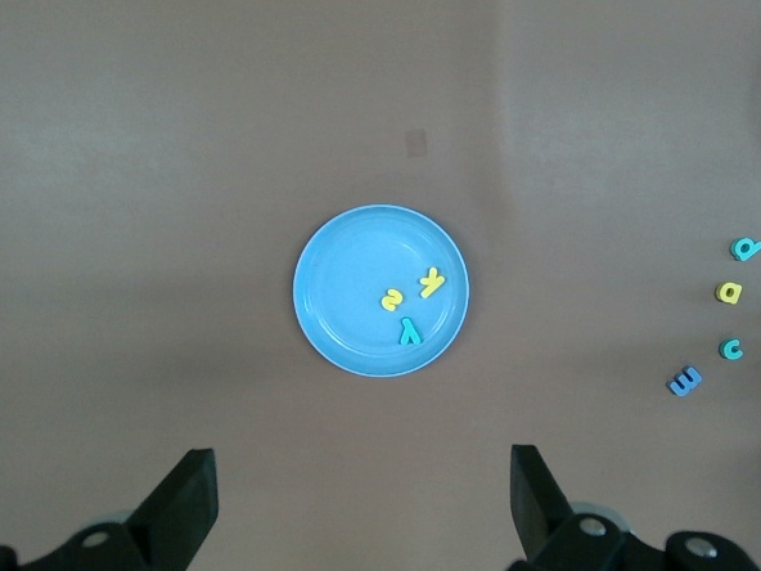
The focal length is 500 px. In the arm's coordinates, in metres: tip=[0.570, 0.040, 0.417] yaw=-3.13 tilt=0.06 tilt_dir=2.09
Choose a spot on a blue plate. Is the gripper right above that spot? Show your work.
Blue plate: at (374, 250)
Spot straight below the gripper: (378, 271)
Error right in the picture: about -0.005 m
Error up in the picture: about 0.025 m
Picture right, in the arm's axes = (cos(yaw), sin(yaw)) = (cos(-3.13), sin(-3.13)) = (-1.000, -0.012)
Picture up, in the arm's axes = (-sin(yaw), cos(yaw)) = (0.012, -1.000)
Move = error right * picture right + error up * picture up = -0.005 * (-1.000, -0.012) + 0.025 * (0.012, -1.000) = (0.005, -0.025) m
Goal = tip + move = (0.570, 0.040) + (0.005, -0.025) = (0.575, 0.015) m
Length of the move = sqrt(0.005^2 + (-0.025)^2) = 0.025 m
Lined up (within 0.02 m)? 0.025 >= 0.02, so no
